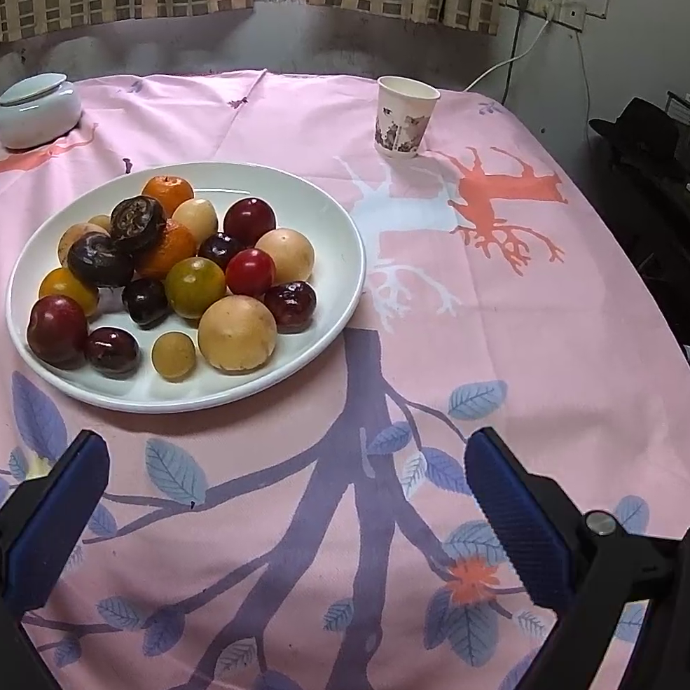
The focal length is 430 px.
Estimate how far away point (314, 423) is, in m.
0.233
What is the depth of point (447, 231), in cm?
35.3
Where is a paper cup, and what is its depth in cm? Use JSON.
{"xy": [405, 104], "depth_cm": 40.8}
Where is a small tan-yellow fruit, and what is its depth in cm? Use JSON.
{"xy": [234, 329], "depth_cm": 23.4}
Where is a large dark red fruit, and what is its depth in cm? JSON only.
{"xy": [59, 329], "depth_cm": 22.0}
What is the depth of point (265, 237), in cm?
29.6
